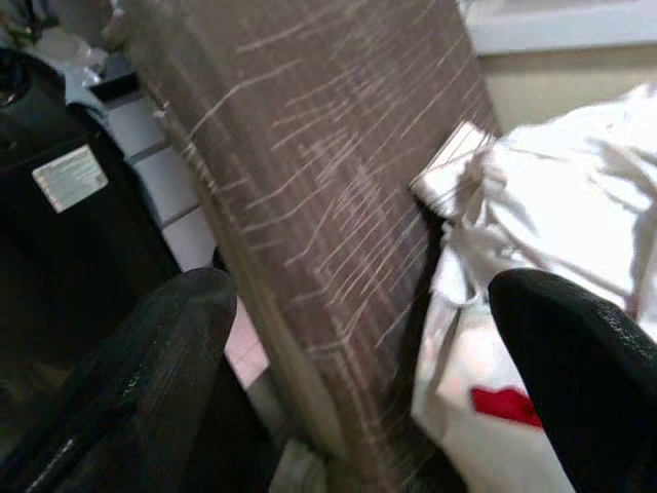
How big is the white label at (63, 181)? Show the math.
Physical size ≈ 6.3 cm
Edge pixels: (43, 193), (97, 162)
Size in the image = sqrt((97 - 43)^2 + (193 - 162)^2) = 62 px
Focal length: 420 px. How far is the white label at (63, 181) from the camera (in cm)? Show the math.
Distance = focal length * physical size / size in the image = 420 * 6.3 / 62 = 42.7 cm
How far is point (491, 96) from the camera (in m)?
0.502
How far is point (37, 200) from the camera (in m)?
0.414
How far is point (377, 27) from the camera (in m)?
0.375
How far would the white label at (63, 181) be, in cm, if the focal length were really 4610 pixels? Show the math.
Distance = focal length * physical size / size in the image = 4610 * 6.3 / 62 = 468.4 cm
